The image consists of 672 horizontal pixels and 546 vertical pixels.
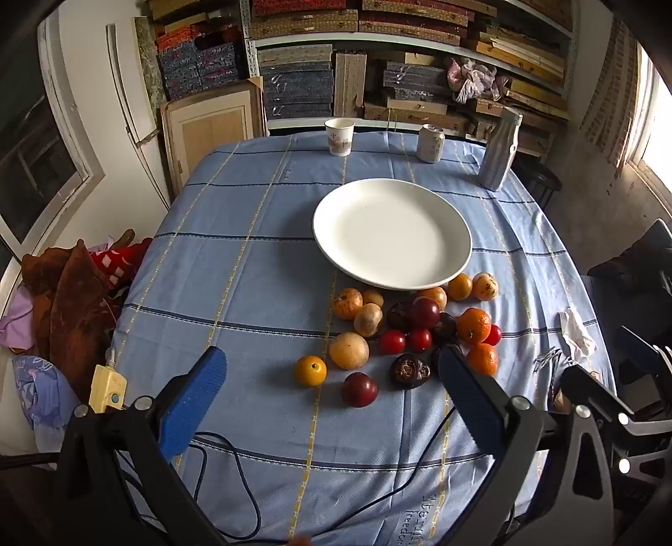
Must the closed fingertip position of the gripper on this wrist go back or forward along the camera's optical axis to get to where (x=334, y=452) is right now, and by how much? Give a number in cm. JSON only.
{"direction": "forward", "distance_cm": 10.7}

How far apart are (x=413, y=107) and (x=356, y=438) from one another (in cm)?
149.4

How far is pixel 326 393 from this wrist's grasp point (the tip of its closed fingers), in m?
0.180

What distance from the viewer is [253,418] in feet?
0.852

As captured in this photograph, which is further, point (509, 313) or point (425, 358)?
point (509, 313)

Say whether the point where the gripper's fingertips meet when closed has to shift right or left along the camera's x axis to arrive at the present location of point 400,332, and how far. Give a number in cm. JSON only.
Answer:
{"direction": "right", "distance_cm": 8.2}

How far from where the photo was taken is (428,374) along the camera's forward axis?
0.270 m

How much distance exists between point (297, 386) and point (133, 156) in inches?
59.45

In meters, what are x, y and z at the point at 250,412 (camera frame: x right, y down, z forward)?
(-0.097, 0.160, 0.264)

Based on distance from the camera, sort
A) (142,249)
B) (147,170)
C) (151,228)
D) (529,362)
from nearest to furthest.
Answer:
(529,362)
(142,249)
(147,170)
(151,228)

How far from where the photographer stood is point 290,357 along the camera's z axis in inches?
12.07

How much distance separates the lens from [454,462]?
21.6 cm

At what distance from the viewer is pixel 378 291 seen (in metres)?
0.361

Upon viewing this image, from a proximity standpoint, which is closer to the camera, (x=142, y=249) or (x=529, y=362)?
(x=529, y=362)

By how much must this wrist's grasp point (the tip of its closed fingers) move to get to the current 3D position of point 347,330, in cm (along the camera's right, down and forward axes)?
(1.9, 3.3, 19.6)

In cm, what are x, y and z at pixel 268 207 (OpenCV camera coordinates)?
(-12.3, -13.4, 47.5)

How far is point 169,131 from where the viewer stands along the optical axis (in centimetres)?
112.3

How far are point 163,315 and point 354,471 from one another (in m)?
0.343

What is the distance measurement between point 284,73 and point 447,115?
938 millimetres

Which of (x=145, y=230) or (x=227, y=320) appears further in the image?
(x=145, y=230)

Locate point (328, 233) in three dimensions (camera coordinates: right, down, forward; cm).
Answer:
(-0.7, -6.7, 39.7)

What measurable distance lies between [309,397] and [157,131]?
169.1cm

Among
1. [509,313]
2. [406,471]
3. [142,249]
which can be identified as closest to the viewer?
[406,471]

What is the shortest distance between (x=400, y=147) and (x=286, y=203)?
0.370 m

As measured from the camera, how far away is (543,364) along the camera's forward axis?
0.263 metres

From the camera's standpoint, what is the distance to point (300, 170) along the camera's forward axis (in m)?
0.554

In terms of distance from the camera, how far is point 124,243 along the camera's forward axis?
22.63 inches
